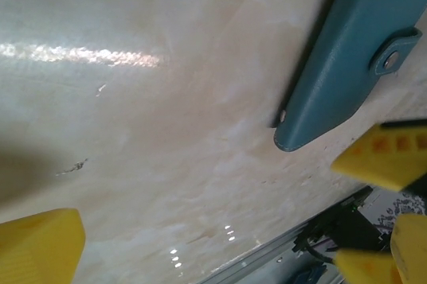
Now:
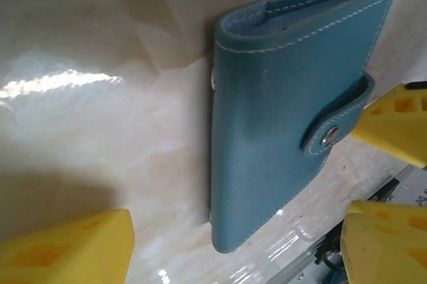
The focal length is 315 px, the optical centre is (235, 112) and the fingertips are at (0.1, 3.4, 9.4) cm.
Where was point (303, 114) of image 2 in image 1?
[385, 28]
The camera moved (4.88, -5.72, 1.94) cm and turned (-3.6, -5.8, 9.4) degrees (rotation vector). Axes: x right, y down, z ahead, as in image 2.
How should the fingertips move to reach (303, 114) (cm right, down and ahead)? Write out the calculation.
In image 1: (385, 28)
Lens distortion: small
With the camera's turn undone = (385, 28) rotated by (3.6, 5.8, -9.4) degrees = (411, -27)
Disparity in y = -27 - 114 = -141 px
Pixels from centre = -27 - 112 = -139 px
Depth = (focal length * move down - pixels from centre * move ahead) / disparity = (315 * (-5.72) - (-139) * 1.94) / (-141) = (-1801.8 - (-269.66)) / (-141) = -1532.14 / (-141) = 10.9 cm
Right of the camera = (x - centre x) * depth / focal length = (303 - 235) * 10.9 / 315 = 2.4 cm
Down from the camera = (y - centre y) * depth / focal length = (114 - 112) * 10.9 / 315 = 0.1 cm
Offset = (right, down, depth) - fingertips = (2.4, 0.1, 10.9) - (0.1, 3.4, 9.4) = (2.3, -3.3, 1.5) cm
Between the fingers? no
